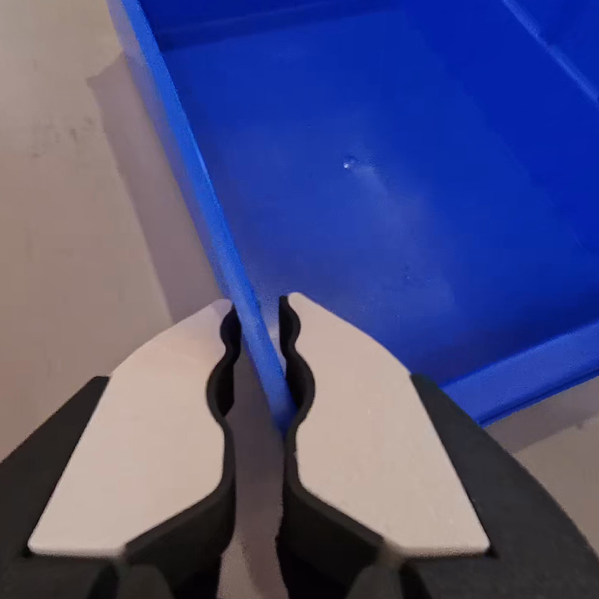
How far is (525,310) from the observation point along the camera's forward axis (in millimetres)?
227

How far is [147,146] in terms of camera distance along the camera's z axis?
251mm

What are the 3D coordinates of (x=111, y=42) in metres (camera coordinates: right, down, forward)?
(-0.119, -0.159, 0.286)

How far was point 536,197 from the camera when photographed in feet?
0.854

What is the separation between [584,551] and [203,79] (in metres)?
0.282

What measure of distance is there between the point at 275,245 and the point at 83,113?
139 millimetres

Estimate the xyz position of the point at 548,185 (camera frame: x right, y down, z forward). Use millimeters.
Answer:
(131, -59, 258)

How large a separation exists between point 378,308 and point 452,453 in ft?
0.467

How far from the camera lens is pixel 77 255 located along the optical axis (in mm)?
214

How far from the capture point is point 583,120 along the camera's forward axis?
23.4cm

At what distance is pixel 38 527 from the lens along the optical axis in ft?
0.196

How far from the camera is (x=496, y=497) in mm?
70

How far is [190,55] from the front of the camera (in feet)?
0.913

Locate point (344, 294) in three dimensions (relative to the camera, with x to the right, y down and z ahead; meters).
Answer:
(0.020, -0.001, 0.219)

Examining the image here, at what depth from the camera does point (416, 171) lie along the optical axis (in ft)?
0.849
